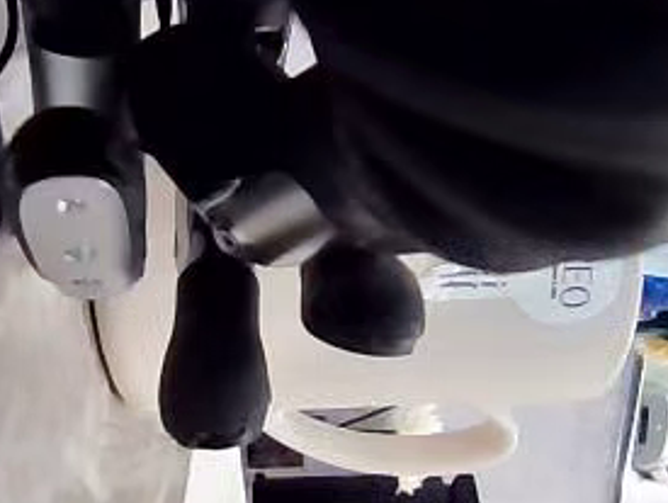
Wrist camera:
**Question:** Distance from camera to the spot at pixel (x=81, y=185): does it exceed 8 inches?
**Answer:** No

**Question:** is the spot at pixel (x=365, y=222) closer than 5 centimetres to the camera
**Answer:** No

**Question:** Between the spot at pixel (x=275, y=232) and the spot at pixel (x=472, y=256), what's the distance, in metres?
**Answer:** 0.022

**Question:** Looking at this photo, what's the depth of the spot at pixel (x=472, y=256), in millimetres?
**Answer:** 79

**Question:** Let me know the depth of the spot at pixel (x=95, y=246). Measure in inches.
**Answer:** 3.9

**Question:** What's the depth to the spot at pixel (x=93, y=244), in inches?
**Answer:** 3.9

